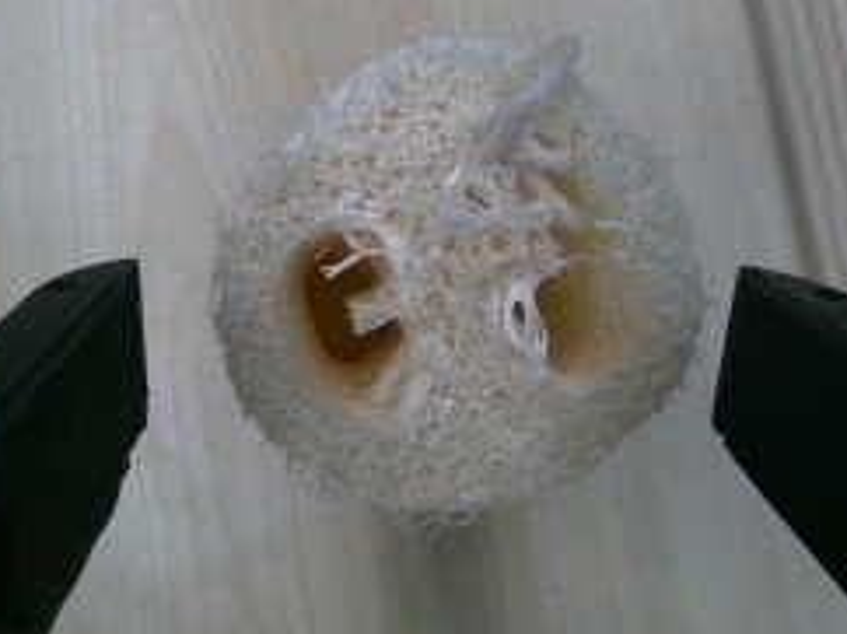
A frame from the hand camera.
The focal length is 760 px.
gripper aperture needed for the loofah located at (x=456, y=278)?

59 millimetres.

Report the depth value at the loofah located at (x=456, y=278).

95 millimetres.

